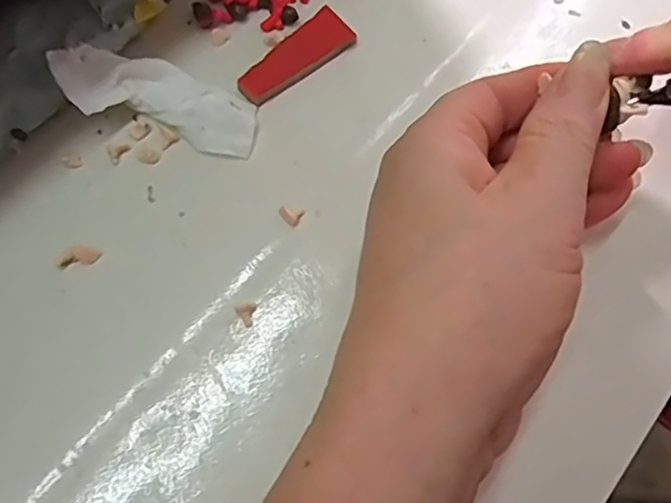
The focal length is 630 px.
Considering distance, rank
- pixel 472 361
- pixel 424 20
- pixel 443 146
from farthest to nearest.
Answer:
1. pixel 424 20
2. pixel 443 146
3. pixel 472 361

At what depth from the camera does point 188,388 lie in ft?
0.660

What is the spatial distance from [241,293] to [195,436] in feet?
0.157

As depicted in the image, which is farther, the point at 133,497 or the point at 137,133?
the point at 137,133

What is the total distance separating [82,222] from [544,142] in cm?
15.3

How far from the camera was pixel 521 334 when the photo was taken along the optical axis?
14.0cm

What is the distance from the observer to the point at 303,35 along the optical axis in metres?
0.245

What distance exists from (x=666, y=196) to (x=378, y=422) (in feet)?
0.541

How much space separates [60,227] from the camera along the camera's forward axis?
0.216 meters

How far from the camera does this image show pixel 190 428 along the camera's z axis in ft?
0.646

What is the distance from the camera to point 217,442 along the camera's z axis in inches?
7.76

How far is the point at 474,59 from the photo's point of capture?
250 mm

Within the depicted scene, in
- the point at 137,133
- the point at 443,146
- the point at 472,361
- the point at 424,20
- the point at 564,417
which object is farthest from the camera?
the point at 424,20

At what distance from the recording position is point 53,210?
21.8 centimetres

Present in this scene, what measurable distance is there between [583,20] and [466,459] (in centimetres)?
20.3

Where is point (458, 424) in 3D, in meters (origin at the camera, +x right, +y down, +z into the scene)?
(0.026, 0.036, 0.132)

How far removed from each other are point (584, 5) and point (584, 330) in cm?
14.1

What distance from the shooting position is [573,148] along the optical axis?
17.0 centimetres

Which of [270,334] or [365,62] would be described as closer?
[270,334]

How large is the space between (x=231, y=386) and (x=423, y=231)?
89mm

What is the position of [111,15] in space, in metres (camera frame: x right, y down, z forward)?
(-0.081, -0.085, 0.228)

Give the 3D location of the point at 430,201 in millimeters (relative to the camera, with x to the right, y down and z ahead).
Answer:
(24, -13, 157)
